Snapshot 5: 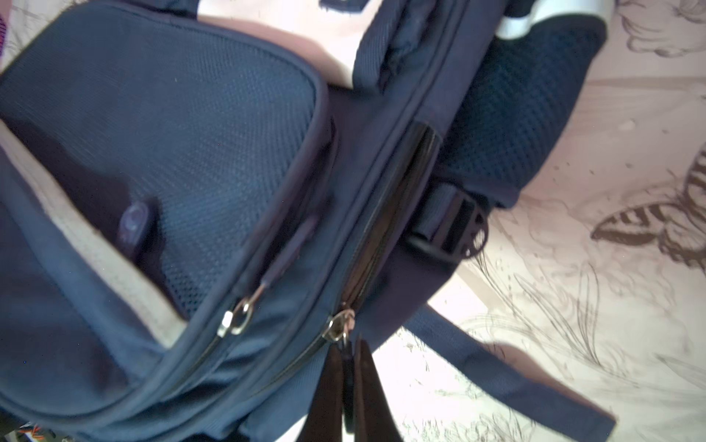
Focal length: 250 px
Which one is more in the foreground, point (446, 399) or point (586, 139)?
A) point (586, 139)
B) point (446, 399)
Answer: A) point (586, 139)
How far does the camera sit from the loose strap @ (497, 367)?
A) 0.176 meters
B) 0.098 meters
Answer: A) 0.176 meters
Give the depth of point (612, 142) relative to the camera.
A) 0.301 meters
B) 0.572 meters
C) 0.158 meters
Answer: C) 0.158 meters
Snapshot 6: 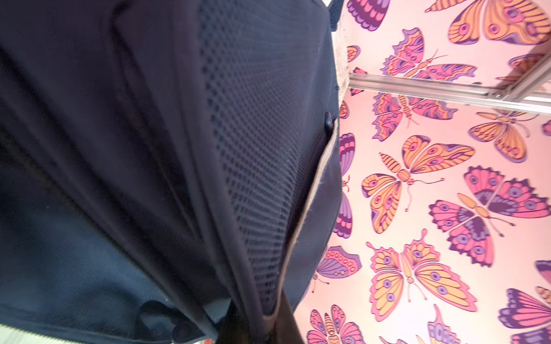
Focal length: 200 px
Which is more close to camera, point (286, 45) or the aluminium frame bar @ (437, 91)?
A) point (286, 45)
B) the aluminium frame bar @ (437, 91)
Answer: A) point (286, 45)
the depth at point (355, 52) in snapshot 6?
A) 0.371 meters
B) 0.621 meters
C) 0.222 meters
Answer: B) 0.621 meters
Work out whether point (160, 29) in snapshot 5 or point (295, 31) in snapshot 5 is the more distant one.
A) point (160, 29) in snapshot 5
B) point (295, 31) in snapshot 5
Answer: A) point (160, 29) in snapshot 5
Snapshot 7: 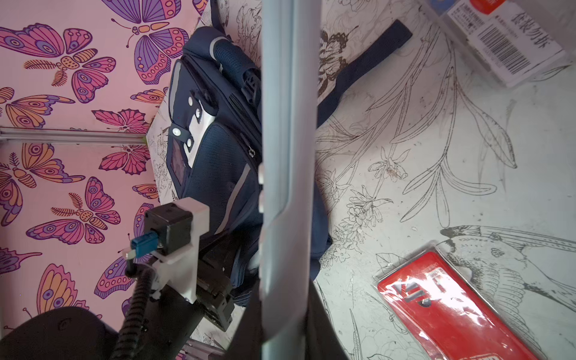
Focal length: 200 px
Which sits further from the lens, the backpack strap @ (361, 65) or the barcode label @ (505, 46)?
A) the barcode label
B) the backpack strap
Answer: B) the backpack strap
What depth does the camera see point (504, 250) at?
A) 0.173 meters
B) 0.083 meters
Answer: A) 0.173 meters
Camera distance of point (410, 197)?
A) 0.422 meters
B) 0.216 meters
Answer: B) 0.216 meters
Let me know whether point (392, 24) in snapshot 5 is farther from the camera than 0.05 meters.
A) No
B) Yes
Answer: B) Yes
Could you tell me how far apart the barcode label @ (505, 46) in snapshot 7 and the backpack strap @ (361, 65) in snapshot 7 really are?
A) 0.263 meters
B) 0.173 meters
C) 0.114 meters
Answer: C) 0.114 meters
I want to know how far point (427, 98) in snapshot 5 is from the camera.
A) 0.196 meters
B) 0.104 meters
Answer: B) 0.104 meters
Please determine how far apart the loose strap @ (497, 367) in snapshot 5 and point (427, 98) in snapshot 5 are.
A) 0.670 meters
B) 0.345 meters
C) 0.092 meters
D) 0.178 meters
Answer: D) 0.178 meters
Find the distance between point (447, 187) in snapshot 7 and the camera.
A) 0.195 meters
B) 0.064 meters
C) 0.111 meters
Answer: A) 0.195 meters
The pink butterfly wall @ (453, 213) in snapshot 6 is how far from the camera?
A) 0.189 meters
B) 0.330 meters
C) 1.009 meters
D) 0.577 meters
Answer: D) 0.577 meters
